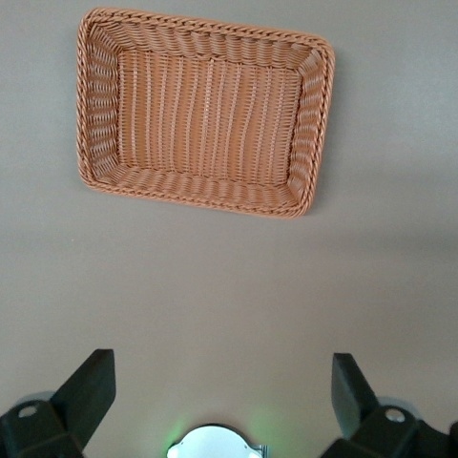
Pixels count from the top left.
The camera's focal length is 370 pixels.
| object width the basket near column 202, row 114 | 35cm |
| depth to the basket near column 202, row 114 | 57cm |
